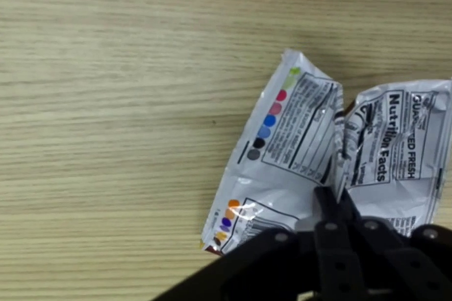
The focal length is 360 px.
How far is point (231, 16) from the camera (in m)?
0.17
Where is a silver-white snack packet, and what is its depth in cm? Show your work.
Pixel: (401, 116)
Endpoints: (344, 141), (448, 158)
Size in the image = sqrt((448 - 344)^2 + (158 - 141)^2) = 105 px
Actual size: about 5.2 cm
Distance from the camera = focal length * actual size / size in the image = 360 * 5.2 / 105 = 17.8 cm
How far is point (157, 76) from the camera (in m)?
0.18
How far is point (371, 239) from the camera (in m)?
0.12
